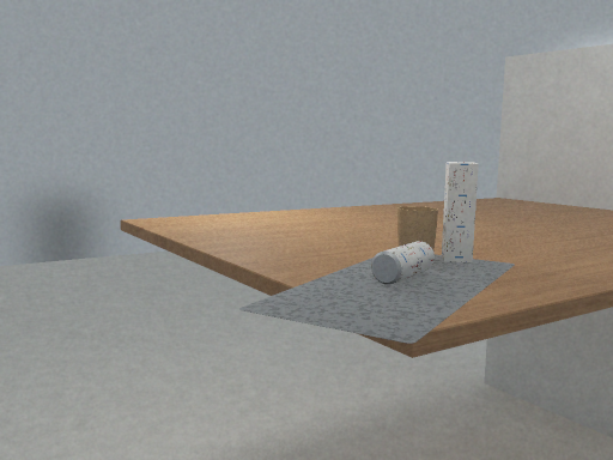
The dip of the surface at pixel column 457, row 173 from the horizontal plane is 90°.
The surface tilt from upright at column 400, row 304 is 90°.
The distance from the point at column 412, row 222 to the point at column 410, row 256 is 163 mm.
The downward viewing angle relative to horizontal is 9°.
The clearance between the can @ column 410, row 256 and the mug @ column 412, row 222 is 59 mm.
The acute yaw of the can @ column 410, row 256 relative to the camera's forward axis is 35°.
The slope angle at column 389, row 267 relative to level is 90°.
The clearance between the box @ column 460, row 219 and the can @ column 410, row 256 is 103 mm.
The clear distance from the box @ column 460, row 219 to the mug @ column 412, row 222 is 15 mm.
